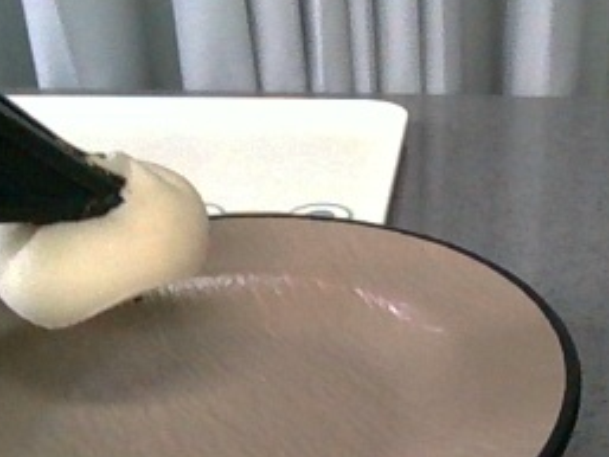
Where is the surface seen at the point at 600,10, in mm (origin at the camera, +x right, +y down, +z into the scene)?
(220, -163, 703)

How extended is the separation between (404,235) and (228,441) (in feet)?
0.347

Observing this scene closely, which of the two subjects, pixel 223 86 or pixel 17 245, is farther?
pixel 223 86

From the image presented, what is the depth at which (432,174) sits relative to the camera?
0.565m

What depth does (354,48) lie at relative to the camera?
0.722 metres

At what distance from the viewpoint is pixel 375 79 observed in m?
0.733

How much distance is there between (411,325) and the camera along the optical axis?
0.323 metres

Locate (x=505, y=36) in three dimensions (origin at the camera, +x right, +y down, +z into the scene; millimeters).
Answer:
(151, -143, 716)

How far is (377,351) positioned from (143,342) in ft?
0.271

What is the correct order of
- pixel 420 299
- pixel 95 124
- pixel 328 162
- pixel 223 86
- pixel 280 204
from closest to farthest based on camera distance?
1. pixel 420 299
2. pixel 280 204
3. pixel 328 162
4. pixel 95 124
5. pixel 223 86

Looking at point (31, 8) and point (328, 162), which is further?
point (31, 8)

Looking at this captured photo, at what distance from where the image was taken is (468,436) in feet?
0.840

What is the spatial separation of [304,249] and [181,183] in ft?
0.190

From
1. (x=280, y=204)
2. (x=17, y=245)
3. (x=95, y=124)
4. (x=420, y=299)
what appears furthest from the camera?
(x=95, y=124)

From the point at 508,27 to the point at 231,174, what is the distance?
264 millimetres

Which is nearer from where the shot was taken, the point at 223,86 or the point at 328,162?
the point at 328,162

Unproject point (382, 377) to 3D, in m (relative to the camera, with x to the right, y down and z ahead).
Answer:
(0.026, 0.049, 0.310)

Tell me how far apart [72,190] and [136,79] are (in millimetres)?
502

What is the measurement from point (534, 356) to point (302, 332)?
93 millimetres

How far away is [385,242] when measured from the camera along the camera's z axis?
1.163 ft

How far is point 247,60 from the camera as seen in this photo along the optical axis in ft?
2.454

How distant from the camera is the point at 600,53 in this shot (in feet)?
2.344

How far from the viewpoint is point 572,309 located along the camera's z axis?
399 millimetres
